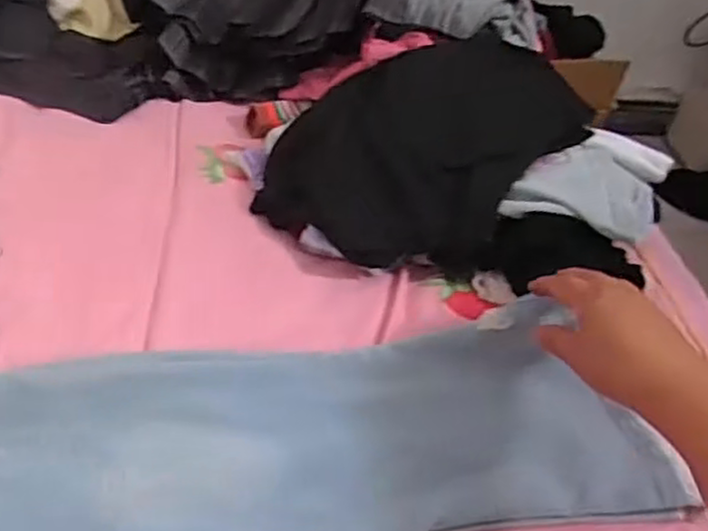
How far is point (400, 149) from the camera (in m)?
0.632
